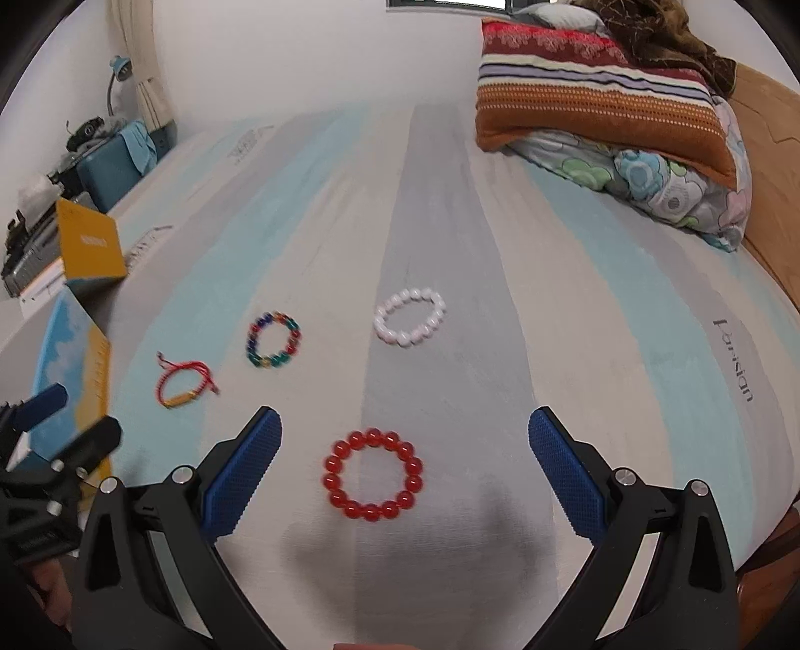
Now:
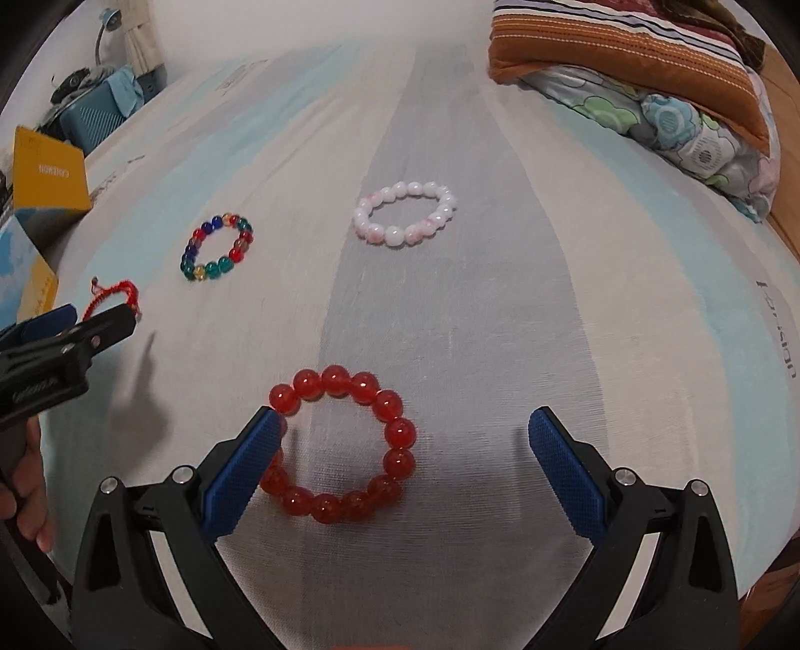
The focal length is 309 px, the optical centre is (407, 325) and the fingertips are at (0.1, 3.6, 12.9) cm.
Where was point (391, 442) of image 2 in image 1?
[408, 472]
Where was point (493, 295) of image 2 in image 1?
[472, 377]
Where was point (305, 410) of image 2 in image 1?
[354, 456]
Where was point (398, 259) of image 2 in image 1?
[408, 355]
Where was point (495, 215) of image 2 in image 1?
[475, 311]
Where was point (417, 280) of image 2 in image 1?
[421, 370]
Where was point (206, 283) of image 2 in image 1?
[271, 370]
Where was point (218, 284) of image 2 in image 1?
[281, 371]
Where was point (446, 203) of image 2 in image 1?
[438, 307]
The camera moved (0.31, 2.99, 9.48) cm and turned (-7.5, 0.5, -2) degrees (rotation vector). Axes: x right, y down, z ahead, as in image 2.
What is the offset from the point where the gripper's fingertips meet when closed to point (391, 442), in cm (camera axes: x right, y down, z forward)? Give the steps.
Same point in image 1: (408, 472)
Lens distortion: too large to triangulate
Depth by eye ≈ 12.6 cm
Right of the camera ≈ -0.7 cm
Down from the camera ≈ 5.0 cm
From the fingertips = (right, down, depth) − fingertips = (-0.7, 5.0, 12.6) − (0.1, 3.6, 12.9) = (-0.8, 1.4, -0.3) cm
Between the fingers? maybe
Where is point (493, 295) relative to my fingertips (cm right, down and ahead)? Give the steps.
Same point in image 1: (472, 377)
Lens distortion: too large to triangulate
Depth by eye ≈ 17.2 cm
Right of the camera ≈ 4.9 cm
Down from the camera ≈ -1.8 cm
From the fingertips = (right, down, depth) − fingertips = (4.9, -1.8, 17.2) − (0.1, 3.6, 12.9) = (4.8, -5.4, 4.3) cm
Between the fingers? no
